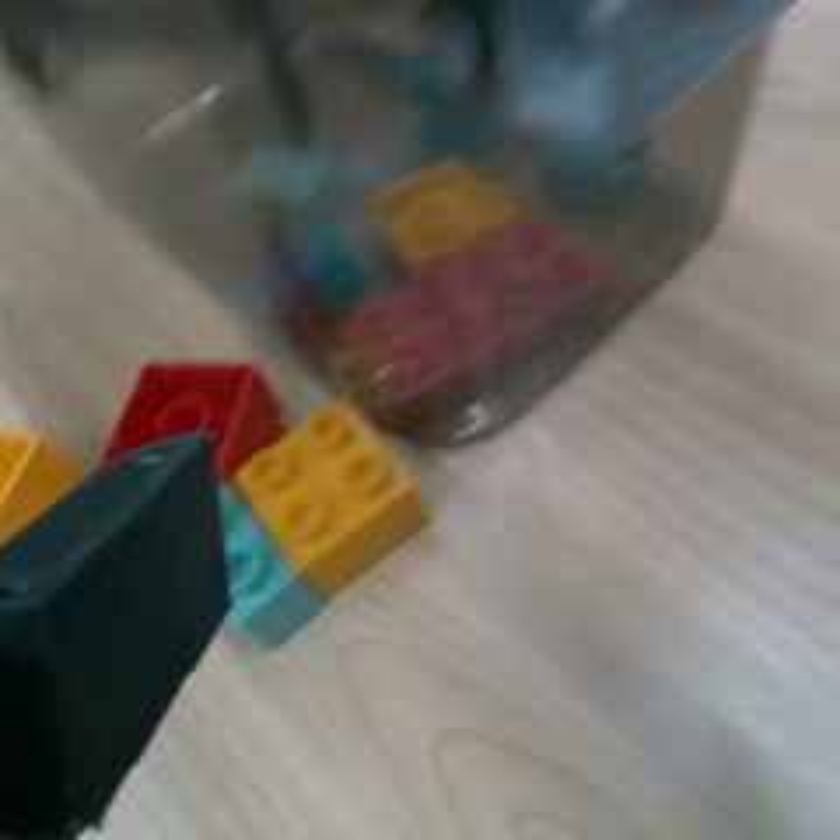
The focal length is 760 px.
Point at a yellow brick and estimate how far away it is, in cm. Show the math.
Position in the image: (330, 488)
Endpoints: (287, 440), (381, 558)
Apparent size = √((381 - 287)² + (558 - 440)²) = 151 px
Real size ≈ 3.4 cm
Depth = focal length · real size / apparent size = 760 · 3.4 / 151 = 17.1 cm
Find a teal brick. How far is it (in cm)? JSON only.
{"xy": [264, 586], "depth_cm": 15.9}
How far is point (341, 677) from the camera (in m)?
0.163
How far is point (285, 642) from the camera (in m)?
0.169
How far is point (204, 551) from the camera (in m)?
0.087
